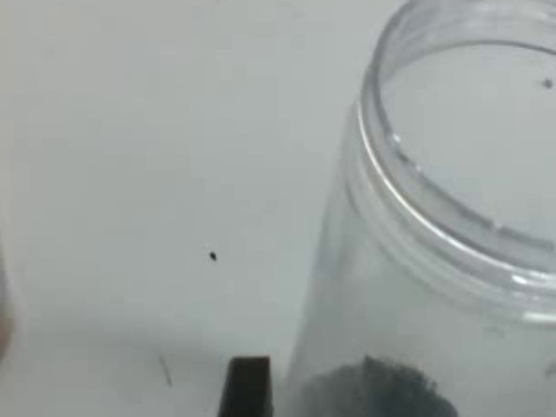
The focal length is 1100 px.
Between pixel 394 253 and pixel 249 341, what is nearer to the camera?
pixel 394 253

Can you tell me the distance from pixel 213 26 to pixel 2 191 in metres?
0.107

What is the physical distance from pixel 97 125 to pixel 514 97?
9.12 inches

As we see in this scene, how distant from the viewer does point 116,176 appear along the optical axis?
1.257ft

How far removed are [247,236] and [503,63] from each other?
0.637 feet

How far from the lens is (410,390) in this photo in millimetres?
201

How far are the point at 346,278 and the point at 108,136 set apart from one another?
21.5cm

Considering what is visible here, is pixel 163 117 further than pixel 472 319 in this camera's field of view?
Yes

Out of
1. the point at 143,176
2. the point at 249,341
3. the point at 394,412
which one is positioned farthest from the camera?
the point at 143,176

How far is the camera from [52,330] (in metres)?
0.345

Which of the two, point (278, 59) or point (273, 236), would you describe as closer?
point (273, 236)

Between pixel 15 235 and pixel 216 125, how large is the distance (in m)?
0.082

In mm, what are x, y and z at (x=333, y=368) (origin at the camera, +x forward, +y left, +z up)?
(216, -11, -32)

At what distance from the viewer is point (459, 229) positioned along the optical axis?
163 mm

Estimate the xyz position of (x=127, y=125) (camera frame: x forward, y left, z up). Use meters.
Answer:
(0.397, 0.053, 0.029)

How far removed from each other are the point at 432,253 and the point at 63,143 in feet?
0.796

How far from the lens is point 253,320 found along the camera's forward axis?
0.354 meters

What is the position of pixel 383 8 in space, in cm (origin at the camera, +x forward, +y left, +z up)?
(44.6, -4.2, 8.0)

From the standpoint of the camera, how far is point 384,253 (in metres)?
0.178

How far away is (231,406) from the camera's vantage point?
165 millimetres

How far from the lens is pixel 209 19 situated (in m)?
0.433

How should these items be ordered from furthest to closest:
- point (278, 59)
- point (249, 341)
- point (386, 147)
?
point (278, 59) → point (249, 341) → point (386, 147)

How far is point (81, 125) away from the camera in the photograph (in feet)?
1.295
